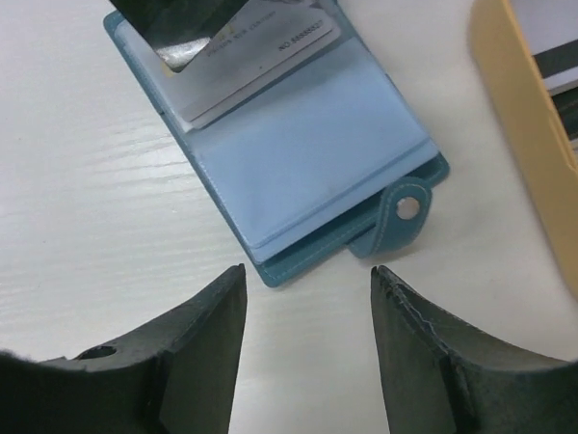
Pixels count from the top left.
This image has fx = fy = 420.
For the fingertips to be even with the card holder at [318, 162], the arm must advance 62 mm.
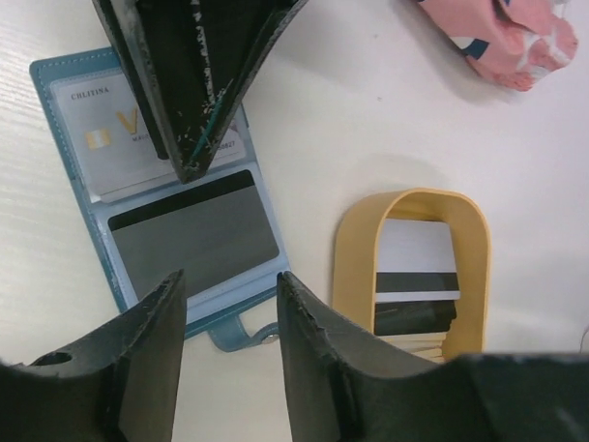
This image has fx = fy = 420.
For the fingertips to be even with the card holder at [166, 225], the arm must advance 59 mm.
